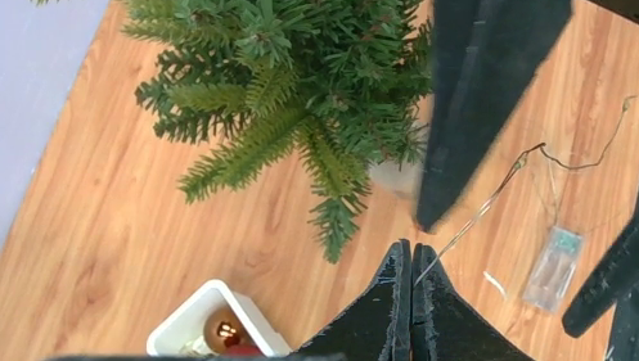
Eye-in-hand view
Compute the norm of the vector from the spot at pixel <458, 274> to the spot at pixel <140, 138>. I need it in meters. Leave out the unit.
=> 0.424
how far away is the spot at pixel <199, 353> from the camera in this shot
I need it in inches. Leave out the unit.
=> 23.0
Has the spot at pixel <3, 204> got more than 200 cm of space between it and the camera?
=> No
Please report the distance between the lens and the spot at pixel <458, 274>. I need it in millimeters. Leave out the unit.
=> 532
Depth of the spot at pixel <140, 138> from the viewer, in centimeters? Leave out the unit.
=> 72.4
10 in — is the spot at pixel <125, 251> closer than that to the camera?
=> No
